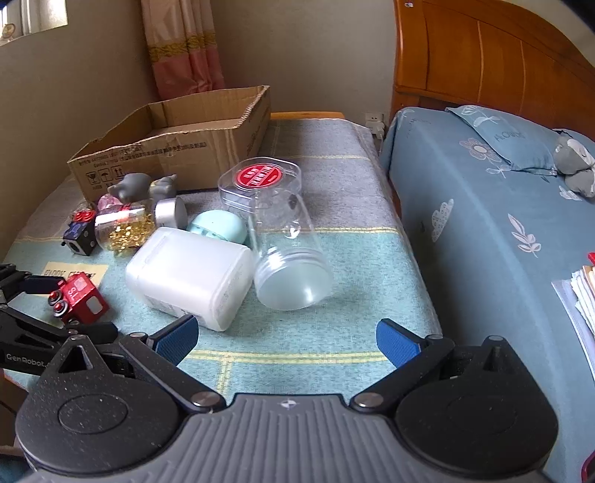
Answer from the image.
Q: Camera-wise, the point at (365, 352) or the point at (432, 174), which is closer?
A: the point at (365, 352)
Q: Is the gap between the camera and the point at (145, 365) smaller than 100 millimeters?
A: yes
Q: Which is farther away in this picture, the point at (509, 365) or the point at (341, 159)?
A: the point at (341, 159)
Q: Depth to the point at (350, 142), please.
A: 397 millimeters
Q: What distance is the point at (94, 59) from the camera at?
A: 458 millimeters
